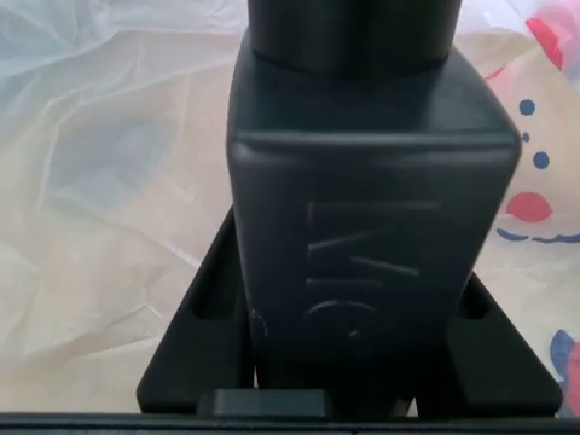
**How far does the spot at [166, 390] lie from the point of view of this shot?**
6.4 cm

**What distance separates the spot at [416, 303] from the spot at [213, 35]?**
13.4 cm

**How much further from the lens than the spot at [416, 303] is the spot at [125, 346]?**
7.1 cm

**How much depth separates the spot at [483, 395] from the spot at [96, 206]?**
7.8 cm

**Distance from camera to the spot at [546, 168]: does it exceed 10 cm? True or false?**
True

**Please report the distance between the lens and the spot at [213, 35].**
15.4 cm

